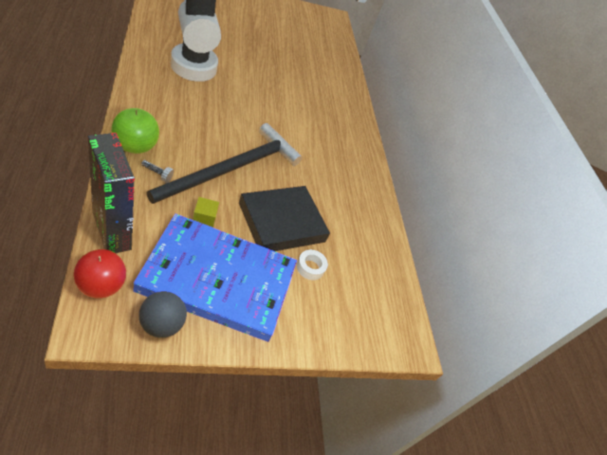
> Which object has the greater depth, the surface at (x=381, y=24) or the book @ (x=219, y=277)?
The surface at (x=381, y=24).
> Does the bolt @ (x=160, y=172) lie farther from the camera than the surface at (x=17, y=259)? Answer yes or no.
No.
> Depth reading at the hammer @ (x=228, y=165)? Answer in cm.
95.6 cm.
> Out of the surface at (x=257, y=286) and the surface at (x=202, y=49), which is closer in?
The surface at (x=257, y=286).
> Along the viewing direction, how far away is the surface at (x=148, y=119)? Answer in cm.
90.2 cm.
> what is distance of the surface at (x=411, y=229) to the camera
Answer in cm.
120.9 cm.
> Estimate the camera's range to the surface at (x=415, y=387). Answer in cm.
110.8 cm.
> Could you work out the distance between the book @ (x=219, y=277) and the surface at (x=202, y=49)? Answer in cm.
54.3 cm.
